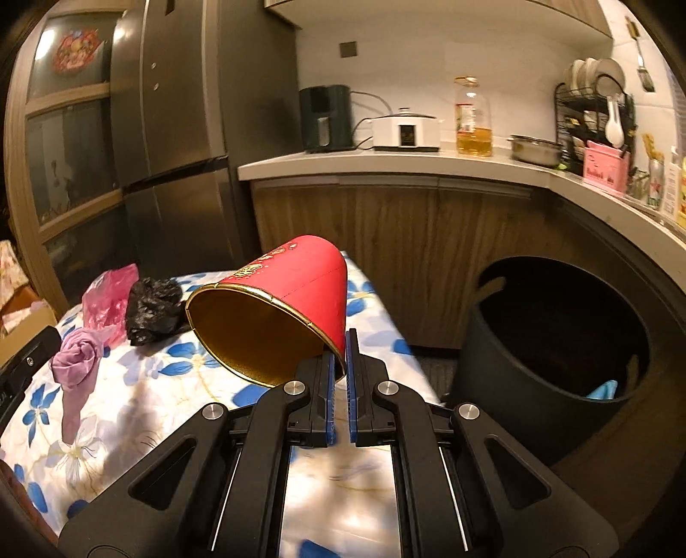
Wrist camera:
What's the z-distance of the spot at pixel (290, 341) from the camera (inches)?
Answer:
5.9 inches.
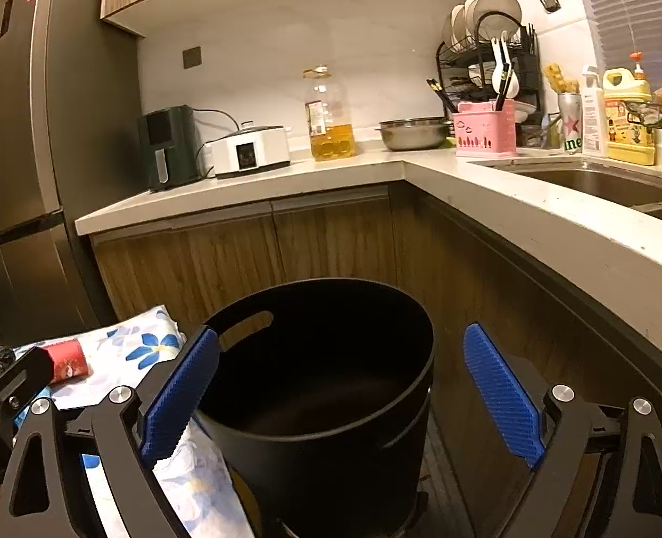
What's the z-distance of the spot at pixel (247, 172) from the camera (inches)?
Answer:
38.3 inches.
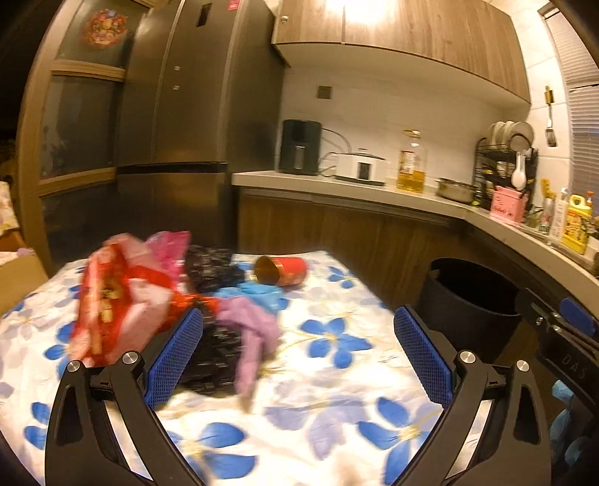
What's the z-distance of the spot at pixel (133, 256) from the camera (inches)?
Answer:
6.3 inches.
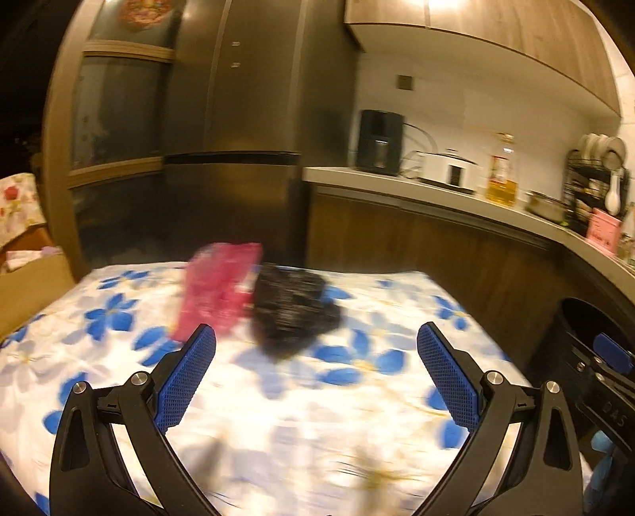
What's the z-distance of the spot at pixel (316, 403) from the camera (inches)?
Answer:
7.4 inches.
